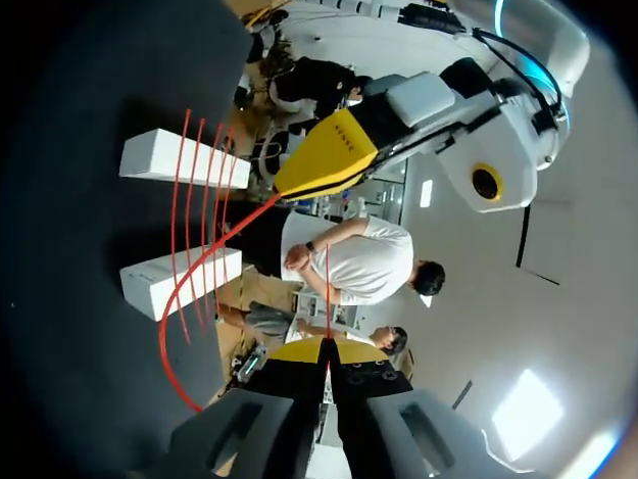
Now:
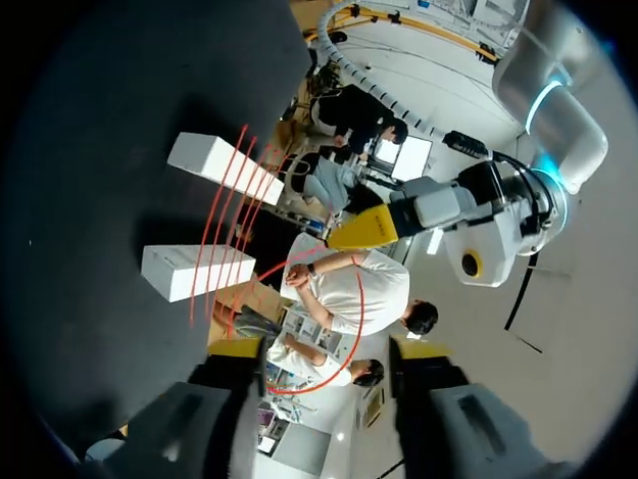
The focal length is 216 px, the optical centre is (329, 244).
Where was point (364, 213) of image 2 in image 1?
[318, 130]
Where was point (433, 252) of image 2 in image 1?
[426, 204]
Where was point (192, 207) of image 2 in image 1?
[160, 215]
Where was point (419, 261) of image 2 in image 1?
[415, 219]
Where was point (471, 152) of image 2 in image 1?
[441, 25]
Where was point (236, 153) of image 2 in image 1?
[184, 141]
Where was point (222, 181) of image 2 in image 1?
[176, 175]
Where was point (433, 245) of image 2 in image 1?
[425, 195]
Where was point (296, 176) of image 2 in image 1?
[269, 159]
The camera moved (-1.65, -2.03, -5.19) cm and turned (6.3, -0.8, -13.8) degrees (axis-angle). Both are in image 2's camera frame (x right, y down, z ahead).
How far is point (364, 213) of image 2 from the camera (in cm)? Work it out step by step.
In image 1: (318, 130)
Lens distortion: too large to triangulate
Depth: about 14.5 cm
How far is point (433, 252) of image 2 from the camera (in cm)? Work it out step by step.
In image 1: (426, 204)
Lens distortion: too large to triangulate
Depth: about 431.3 cm
